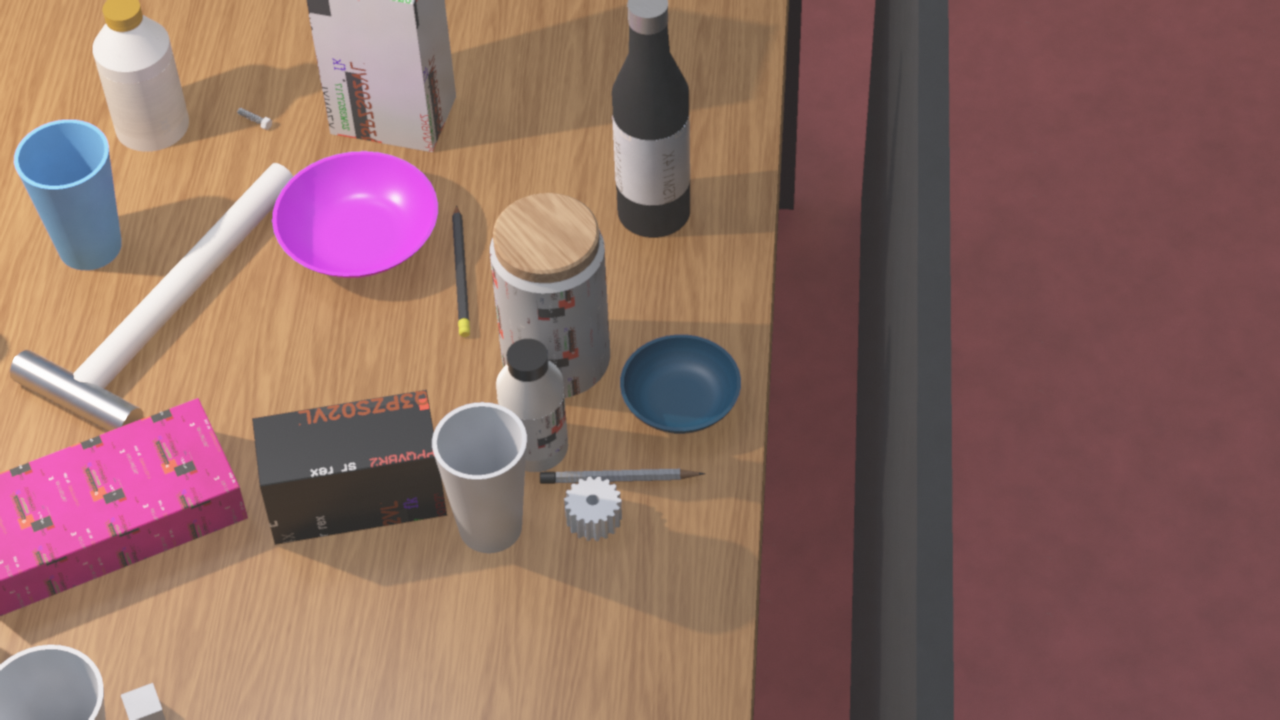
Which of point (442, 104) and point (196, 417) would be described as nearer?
point (196, 417)

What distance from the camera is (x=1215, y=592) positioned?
2.598 m

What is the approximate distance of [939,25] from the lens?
1.607m

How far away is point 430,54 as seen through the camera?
6.452ft

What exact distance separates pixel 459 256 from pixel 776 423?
2.854 ft

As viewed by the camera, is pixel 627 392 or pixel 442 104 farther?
pixel 442 104

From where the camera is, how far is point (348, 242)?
1.964m

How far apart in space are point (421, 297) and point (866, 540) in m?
0.521

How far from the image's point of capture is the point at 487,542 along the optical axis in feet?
5.799

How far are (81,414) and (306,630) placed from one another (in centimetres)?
26.3

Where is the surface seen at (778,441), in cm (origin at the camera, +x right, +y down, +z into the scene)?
(15.6, 9.2, 273.4)

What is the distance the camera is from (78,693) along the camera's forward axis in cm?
167.6

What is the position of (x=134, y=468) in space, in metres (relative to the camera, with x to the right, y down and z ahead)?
(-0.371, 0.080, 1.785)

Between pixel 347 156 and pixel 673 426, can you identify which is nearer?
pixel 673 426

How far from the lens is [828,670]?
255.0 cm

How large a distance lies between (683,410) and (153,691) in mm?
448

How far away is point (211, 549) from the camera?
1.790 meters
